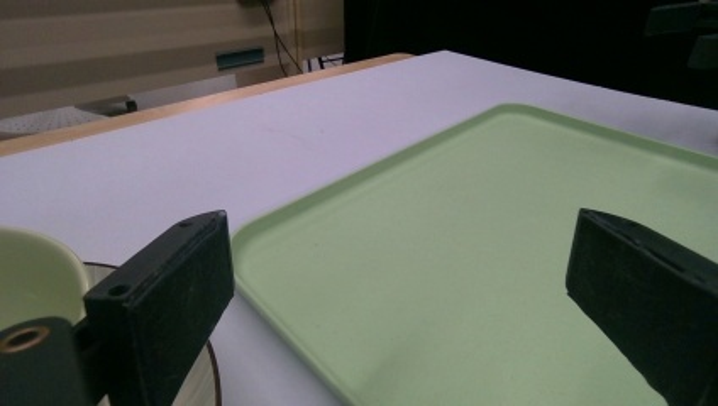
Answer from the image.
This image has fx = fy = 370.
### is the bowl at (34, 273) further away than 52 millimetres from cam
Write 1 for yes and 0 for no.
1

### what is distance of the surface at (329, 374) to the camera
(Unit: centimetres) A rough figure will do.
15

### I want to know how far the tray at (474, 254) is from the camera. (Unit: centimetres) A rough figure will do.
23

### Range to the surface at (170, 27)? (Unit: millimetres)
1225

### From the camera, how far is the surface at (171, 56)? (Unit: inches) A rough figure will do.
50

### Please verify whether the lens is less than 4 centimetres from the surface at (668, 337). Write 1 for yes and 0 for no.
0

